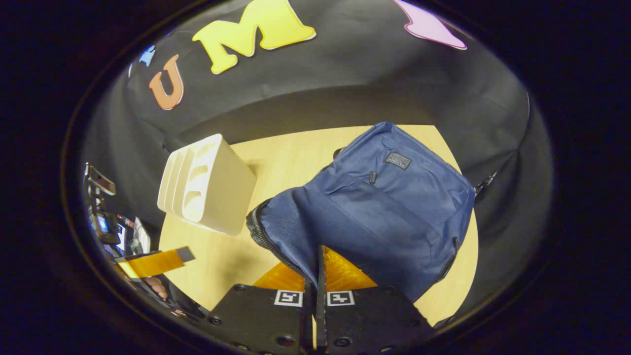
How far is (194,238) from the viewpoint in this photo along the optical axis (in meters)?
0.404

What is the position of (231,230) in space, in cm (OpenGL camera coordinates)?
(-21.3, -14.0, -33.7)

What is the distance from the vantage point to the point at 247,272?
30.7 centimetres

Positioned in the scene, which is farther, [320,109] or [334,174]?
[320,109]

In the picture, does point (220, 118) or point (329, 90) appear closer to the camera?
point (329, 90)

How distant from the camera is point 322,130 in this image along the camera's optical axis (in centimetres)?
47.3

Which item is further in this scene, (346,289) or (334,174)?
(334,174)

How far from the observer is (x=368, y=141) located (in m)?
0.295

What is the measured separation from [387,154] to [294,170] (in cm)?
24.3

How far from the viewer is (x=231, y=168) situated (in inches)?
13.49

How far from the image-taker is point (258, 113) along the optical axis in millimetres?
437

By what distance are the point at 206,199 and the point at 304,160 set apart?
0.275m

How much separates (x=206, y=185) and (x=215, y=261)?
0.921 ft

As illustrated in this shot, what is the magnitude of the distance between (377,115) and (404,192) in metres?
0.269

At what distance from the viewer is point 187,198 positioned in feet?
0.941

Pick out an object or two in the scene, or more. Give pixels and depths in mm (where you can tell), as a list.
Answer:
- schoolbag (389, 207)
- bookshelf (207, 185): 270 mm

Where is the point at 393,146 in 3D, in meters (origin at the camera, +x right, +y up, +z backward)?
(0.151, 0.079, -0.283)

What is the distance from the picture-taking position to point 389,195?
24.3cm
